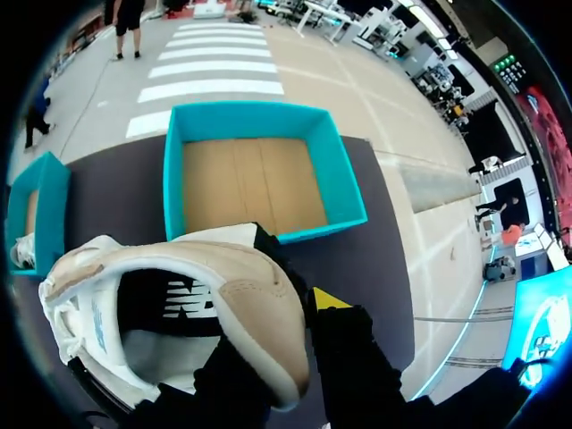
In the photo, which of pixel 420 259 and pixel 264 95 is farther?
pixel 420 259

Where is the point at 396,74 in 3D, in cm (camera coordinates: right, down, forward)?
(285.0, -421.7, 368.1)

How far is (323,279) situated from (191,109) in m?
0.502

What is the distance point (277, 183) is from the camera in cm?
46.7

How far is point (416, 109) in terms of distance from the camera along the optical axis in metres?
3.258

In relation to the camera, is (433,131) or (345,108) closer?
(345,108)

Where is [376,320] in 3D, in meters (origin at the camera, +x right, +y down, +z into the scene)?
(0.249, 0.319, 0.499)

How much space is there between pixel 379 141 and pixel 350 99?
0.702 meters

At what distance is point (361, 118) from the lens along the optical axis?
6.677 feet

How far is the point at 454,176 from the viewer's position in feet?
10.873

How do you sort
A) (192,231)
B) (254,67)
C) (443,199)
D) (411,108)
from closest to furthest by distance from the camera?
(192,231) < (254,67) < (443,199) < (411,108)

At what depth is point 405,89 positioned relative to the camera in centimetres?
345.6

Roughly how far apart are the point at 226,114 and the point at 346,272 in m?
0.498

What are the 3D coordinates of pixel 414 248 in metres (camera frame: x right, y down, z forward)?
(1.323, 0.331, 1.841)

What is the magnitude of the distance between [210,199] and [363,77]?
3579 millimetres

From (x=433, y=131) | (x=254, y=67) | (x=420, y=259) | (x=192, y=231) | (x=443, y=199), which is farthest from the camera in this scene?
(x=433, y=131)

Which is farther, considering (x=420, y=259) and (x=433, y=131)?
(x=433, y=131)

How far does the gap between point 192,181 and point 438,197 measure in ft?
11.076

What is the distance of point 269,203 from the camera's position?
17.60 inches

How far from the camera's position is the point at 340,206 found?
448mm

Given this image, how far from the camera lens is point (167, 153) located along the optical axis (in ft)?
0.811

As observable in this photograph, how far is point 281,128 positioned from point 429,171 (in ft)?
10.352

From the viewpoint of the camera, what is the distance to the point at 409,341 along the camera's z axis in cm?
54.5
